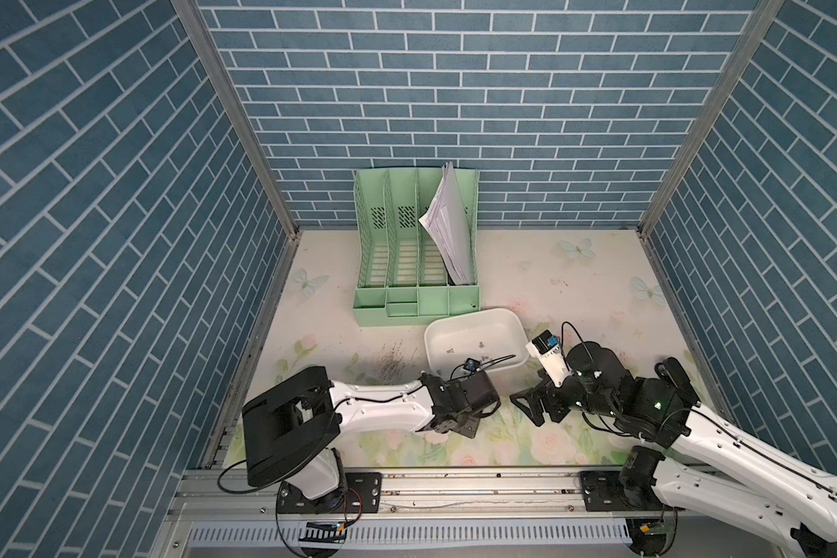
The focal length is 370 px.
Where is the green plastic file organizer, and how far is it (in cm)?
(401, 276), 110.4 cm
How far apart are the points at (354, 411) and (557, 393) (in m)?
0.356
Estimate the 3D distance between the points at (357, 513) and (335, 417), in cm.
41.3
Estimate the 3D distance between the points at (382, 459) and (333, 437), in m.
0.429
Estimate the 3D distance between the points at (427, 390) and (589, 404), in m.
0.264
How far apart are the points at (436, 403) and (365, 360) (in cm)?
37.7
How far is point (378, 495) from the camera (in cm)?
74.3
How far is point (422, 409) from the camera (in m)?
0.559
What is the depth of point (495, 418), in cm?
85.0
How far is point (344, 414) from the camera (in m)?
0.456
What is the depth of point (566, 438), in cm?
82.5
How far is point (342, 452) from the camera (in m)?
0.803
